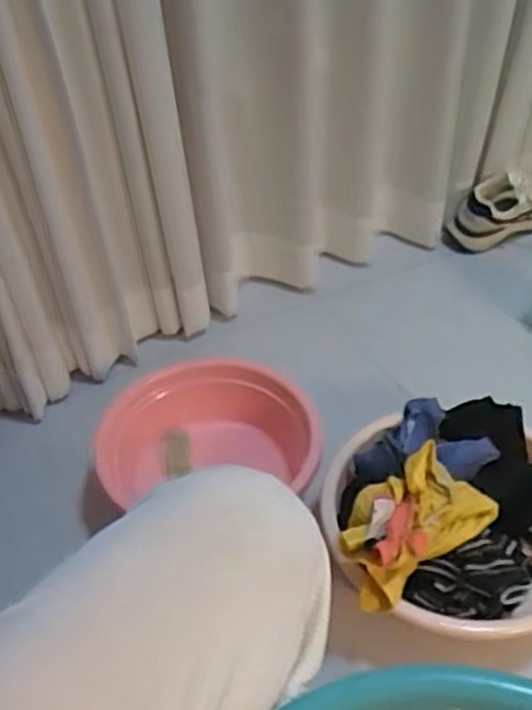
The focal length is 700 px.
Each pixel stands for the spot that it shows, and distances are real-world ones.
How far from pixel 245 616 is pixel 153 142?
2.502 feet

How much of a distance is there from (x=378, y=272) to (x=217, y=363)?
0.490m

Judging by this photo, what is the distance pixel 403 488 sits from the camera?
76.9cm

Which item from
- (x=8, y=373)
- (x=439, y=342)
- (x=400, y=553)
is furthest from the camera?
(x=439, y=342)

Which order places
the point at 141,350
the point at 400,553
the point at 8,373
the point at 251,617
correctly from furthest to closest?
the point at 141,350 > the point at 8,373 > the point at 400,553 > the point at 251,617

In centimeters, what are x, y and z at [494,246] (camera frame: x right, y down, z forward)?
(44.1, -20.7, 140.5)

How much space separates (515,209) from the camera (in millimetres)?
1372

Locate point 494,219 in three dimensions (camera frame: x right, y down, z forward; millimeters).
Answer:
(431, -254, 1380)

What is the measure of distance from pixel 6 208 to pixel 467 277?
0.842m

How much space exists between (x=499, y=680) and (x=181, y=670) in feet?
0.654

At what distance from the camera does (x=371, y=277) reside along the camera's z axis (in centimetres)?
137.8

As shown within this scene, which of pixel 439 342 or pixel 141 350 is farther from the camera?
pixel 439 342

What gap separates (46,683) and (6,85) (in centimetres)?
80.2

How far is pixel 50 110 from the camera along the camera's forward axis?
969 millimetres

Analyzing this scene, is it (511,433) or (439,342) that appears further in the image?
(439,342)

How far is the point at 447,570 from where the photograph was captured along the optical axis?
76.5 centimetres

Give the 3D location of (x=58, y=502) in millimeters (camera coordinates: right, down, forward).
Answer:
(-338, 240, 1108)

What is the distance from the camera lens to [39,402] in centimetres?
113.3

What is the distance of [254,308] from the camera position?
131.5 centimetres

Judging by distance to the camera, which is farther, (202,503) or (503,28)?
(503,28)

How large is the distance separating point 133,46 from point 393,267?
2.258 feet

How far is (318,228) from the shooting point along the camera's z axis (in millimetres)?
1466

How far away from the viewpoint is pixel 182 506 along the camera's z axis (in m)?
0.417
